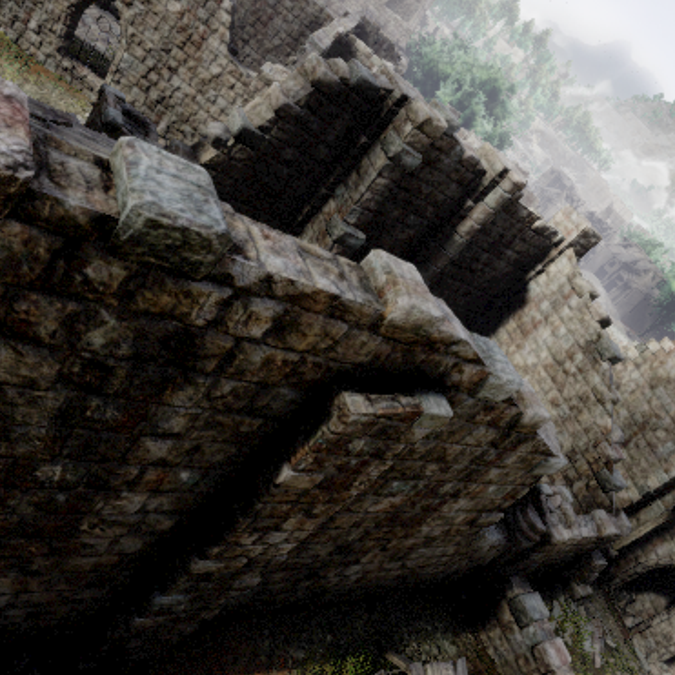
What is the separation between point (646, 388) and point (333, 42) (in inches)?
833

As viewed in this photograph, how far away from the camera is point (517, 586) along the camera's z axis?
13812mm

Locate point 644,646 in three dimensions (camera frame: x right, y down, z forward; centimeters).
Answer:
(1135, 1142, 1949)

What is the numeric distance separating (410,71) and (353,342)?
84.7 meters

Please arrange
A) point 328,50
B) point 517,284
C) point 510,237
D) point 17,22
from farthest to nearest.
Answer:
point 328,50 > point 17,22 > point 517,284 > point 510,237

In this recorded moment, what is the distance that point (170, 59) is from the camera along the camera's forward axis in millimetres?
22362

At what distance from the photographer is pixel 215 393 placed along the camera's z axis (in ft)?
17.5

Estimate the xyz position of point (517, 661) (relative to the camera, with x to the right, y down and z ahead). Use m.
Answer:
(4.42, 7.93, 13.24)

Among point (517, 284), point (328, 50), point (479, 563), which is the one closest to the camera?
point (479, 563)

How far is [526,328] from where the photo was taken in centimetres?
2078

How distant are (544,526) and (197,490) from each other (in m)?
9.80

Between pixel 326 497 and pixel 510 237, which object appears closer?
pixel 326 497

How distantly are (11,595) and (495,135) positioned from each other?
226 feet

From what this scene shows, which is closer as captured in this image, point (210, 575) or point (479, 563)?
point (210, 575)

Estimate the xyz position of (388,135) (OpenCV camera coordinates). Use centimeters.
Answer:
(133, -483, 1446)

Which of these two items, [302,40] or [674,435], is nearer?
[674,435]

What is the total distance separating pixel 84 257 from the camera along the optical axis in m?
3.89

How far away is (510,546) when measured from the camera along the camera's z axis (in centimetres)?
1321

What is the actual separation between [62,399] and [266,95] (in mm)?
11101

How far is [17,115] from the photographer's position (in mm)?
3530

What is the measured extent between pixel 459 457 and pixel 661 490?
16568 mm

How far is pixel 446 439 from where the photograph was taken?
764 cm

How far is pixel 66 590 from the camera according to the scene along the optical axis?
7.42 m
